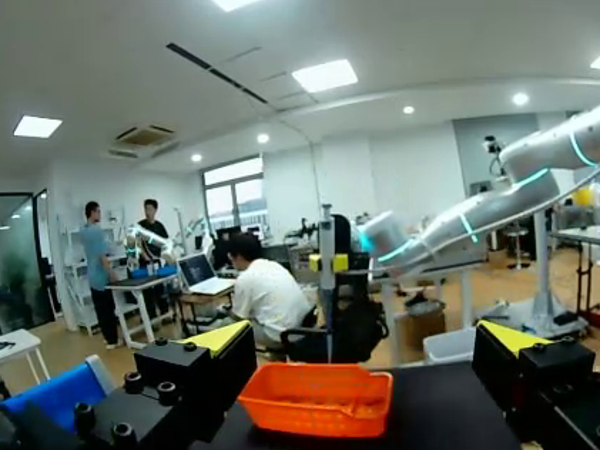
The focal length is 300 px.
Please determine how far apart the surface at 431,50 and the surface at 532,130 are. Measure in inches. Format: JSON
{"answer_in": 134.8}
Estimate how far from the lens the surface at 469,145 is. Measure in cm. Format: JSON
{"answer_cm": 464.6}
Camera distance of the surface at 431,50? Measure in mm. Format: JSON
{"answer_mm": 2481}
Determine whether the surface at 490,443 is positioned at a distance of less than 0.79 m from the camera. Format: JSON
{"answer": true}
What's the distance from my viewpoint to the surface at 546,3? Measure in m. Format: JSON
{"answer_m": 1.317}
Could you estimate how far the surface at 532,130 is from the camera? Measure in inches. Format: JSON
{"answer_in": 164.8}
